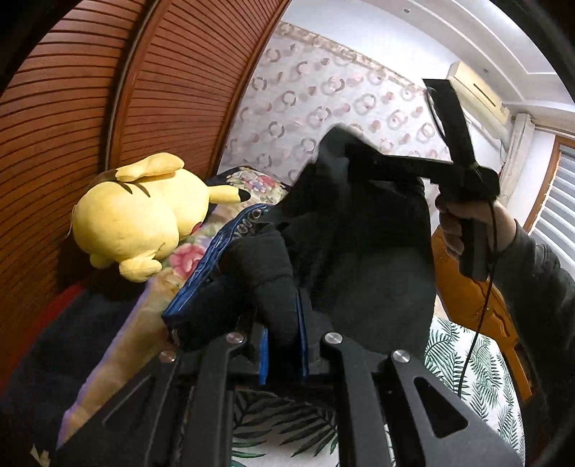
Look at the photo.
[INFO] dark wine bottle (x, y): Not in the image
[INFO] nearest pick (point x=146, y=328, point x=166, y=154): Point x=146, y=328
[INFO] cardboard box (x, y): No cardboard box in this image
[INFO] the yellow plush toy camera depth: 34 centimetres
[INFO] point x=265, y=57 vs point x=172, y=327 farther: Point x=265, y=57
